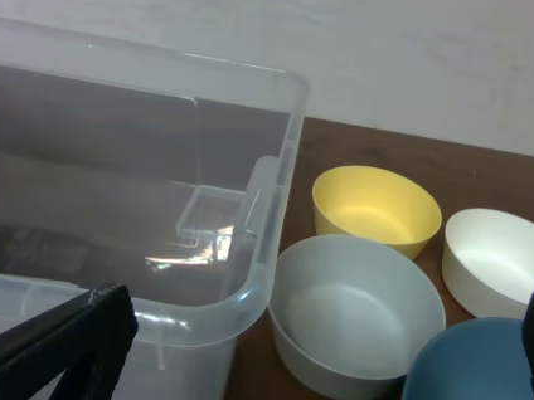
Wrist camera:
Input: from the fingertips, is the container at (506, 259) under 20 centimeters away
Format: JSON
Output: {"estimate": false}
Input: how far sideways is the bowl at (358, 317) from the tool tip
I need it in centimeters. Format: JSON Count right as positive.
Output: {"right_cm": 2.6}
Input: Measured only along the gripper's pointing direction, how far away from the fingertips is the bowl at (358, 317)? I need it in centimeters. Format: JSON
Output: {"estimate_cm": 15.9}
